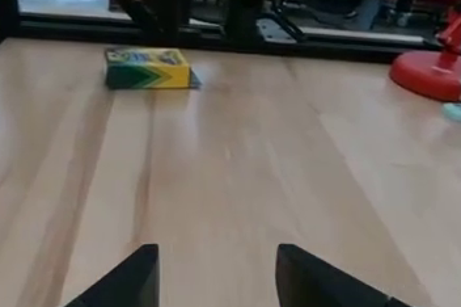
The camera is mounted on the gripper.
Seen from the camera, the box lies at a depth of 0.501 metres.
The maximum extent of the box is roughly 0.100 metres.
